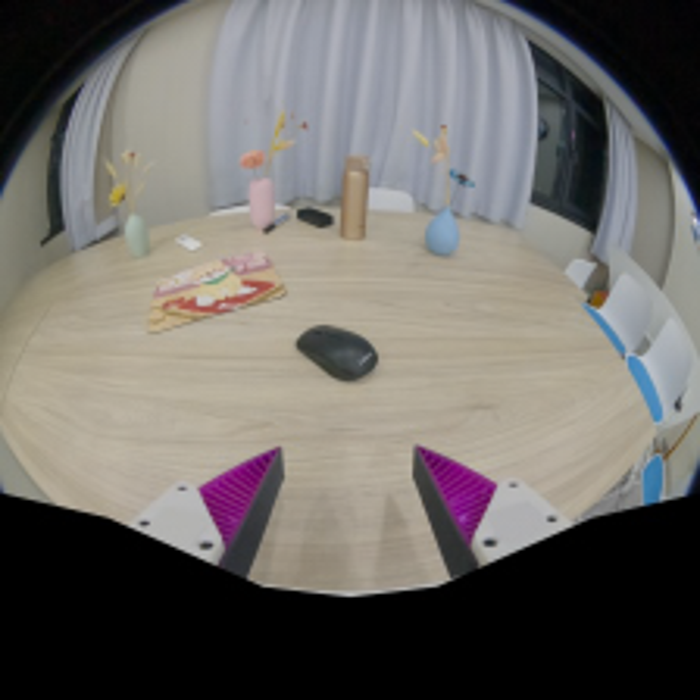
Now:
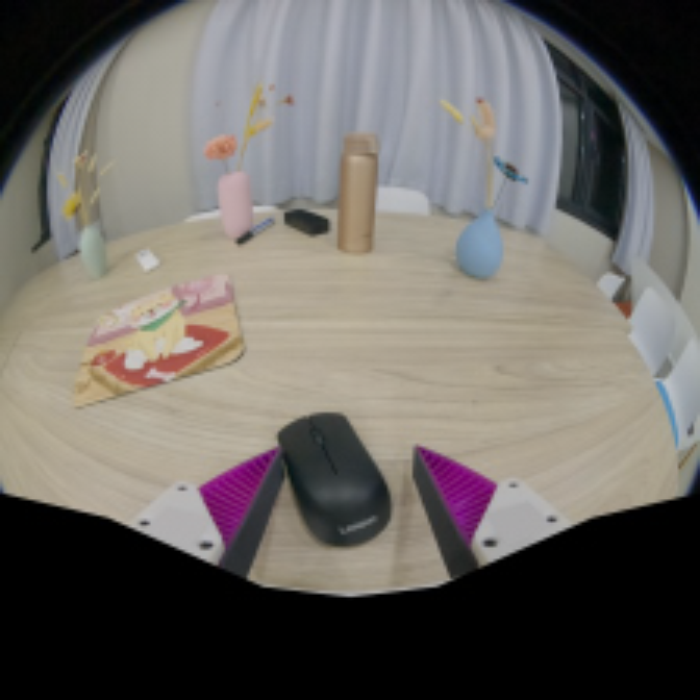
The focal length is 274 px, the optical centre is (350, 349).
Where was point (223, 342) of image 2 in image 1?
[271, 288]
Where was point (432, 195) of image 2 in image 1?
[416, 195]
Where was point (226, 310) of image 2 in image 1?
[269, 272]
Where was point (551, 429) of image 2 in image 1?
[484, 339]
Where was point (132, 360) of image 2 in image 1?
[203, 301]
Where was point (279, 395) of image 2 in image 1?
[312, 312]
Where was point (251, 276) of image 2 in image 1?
[281, 253]
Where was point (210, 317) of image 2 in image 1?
[258, 275]
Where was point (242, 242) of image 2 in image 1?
[268, 231]
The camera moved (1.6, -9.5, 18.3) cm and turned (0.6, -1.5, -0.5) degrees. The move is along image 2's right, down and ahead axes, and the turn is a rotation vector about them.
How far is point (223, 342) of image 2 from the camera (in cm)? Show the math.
Same point in image 1: (271, 288)
Lens distortion: too large to triangulate
Depth: about 28.2 cm
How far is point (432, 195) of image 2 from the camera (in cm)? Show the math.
Same point in image 1: (416, 195)
Lens distortion: too large to triangulate
Depth: about 103.0 cm
